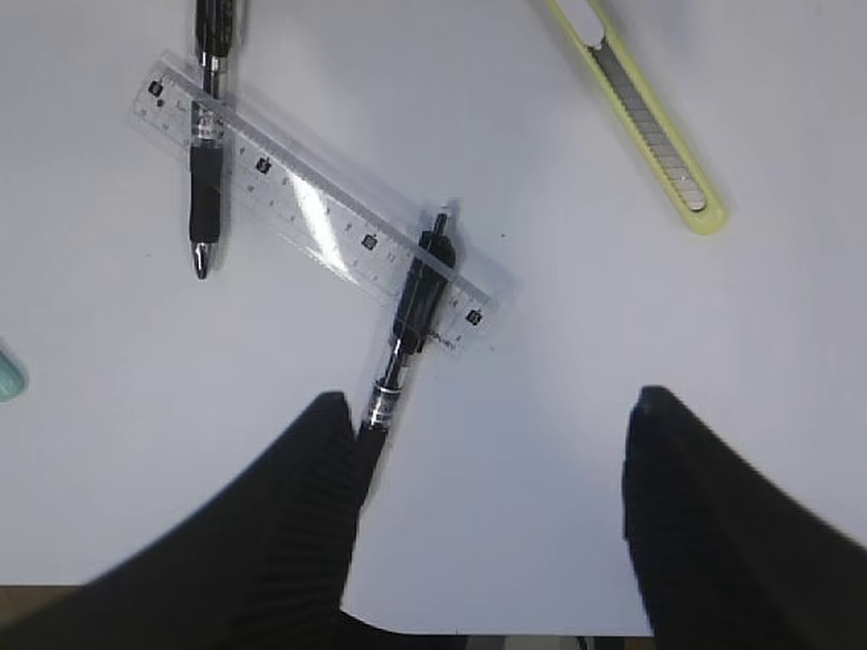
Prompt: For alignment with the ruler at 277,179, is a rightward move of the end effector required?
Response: No.

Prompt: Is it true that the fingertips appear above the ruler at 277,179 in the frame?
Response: No.

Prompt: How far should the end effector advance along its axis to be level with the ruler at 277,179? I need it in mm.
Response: 178

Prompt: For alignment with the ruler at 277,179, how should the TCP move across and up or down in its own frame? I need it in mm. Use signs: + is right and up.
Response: -76, -20

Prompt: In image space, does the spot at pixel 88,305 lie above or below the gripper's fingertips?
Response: Above.

